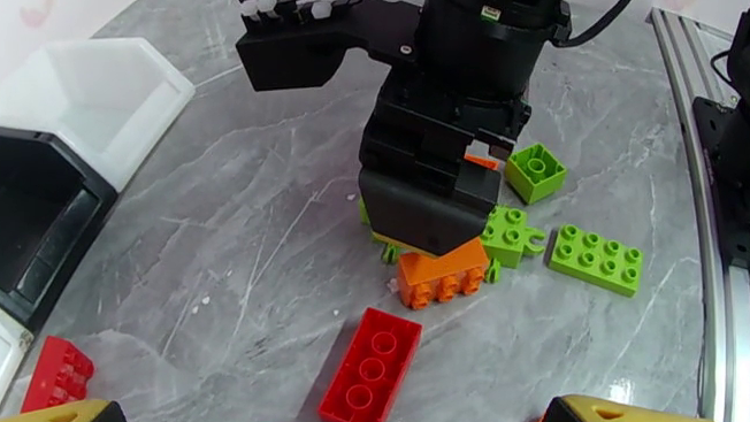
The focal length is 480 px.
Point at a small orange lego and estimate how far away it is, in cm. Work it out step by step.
Pixel: (429, 279)
Edges: (399, 284), (487, 265)
Span in the image = √((487 - 399)² + (284 - 265)²) = 90 px
Physical span ≈ 5.2 cm
Distance = focal length × physical span / span in the image = 480 × 5.2 / 90 = 27.7 cm
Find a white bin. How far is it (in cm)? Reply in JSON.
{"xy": [109, 96], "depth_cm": 39.7}
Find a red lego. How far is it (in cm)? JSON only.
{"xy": [358, 399], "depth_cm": 22.6}
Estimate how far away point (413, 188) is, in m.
0.207
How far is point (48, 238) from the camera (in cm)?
27.8
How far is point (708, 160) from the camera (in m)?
0.317
